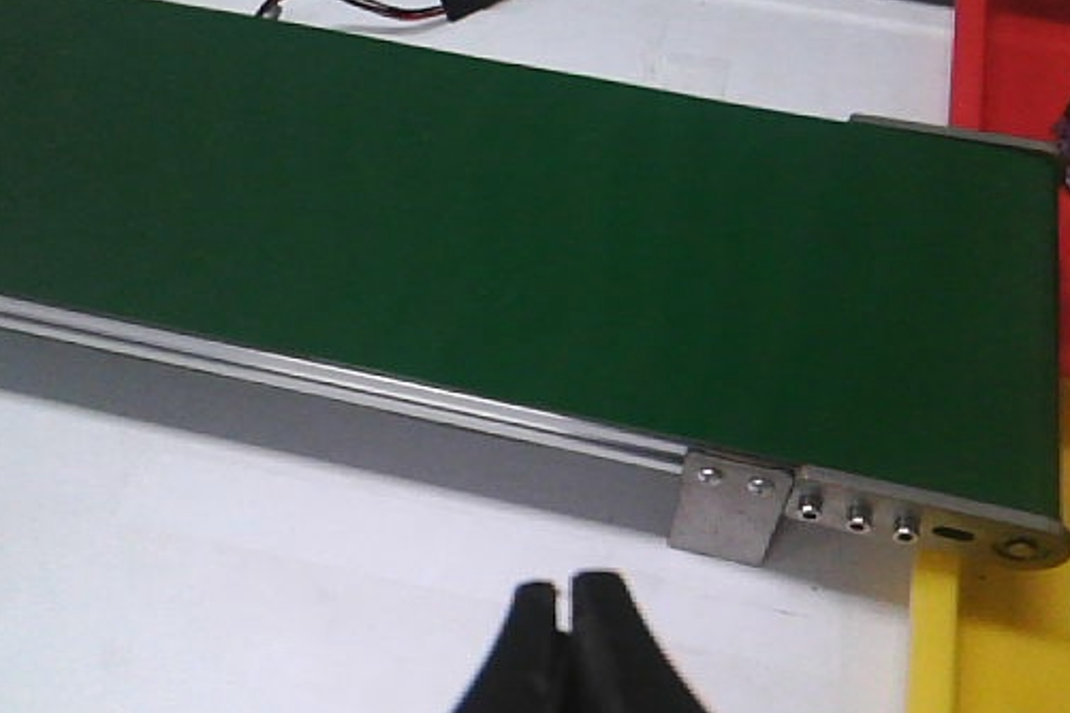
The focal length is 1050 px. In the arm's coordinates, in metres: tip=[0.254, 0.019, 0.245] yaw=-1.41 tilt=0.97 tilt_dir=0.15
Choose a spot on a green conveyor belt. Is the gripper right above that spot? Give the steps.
Green conveyor belt: at (707, 274)
Where the gripper would land: below the picture
Gap right in the picture ≈ 0.047 m
Gap up in the picture ≈ 0.190 m
Picture right, in the arm's axes = (cos(yaw), sin(yaw)) = (cos(-1.41), sin(-1.41)) = (0.160, -0.987)
Picture up, in the arm's axes = (-sin(yaw), cos(yaw)) = (0.987, 0.160)
Move = gap right * picture right + gap up * picture up = 0.047 * (0.160, -0.987) + 0.190 * (0.987, 0.160) = (0.195, -0.016) m
Goal = tip + move = (0.254, 0.019) + (0.195, -0.016) = (0.449, 0.003) m
Length of the move = sqrt(0.195^2 + (-0.016)^2) = 0.196 m
Lined up (within 0.02 m)? 0.196 >= 0.02, so no
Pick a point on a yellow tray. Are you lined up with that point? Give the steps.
Yellow tray: at (1006, 669)
Where the gripper would land: below the picture
Gap right in the picture ≈ 0.143 m
Gap up in the picture ≈ 0.079 m
Picture right, in the arm's axes = (cos(yaw), sin(yaw)) = (cos(-1.41), sin(-1.41)) = (0.160, -0.987)
Picture up, in the arm's axes = (-sin(yaw), cos(yaw)) = (0.987, 0.160)
Move = gap right * picture right + gap up * picture up = 0.143 * (0.160, -0.987) + 0.079 * (0.987, 0.160) = (0.101, -0.129) m
Goal = tip + move = (0.254, 0.019) + (0.101, -0.129) = (0.355, -0.110) m
Length of the move = sqrt(0.101^2 + (-0.129)^2) = 0.164 m
Lined up (within 0.02 m)? 0.164 >= 0.02, so no
